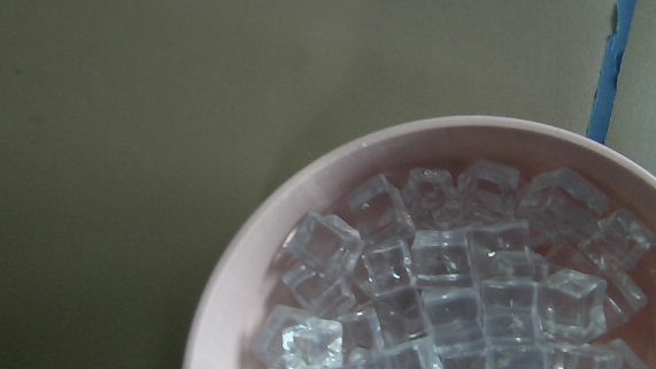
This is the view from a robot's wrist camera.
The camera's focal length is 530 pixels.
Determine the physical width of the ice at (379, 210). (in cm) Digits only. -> 2.3
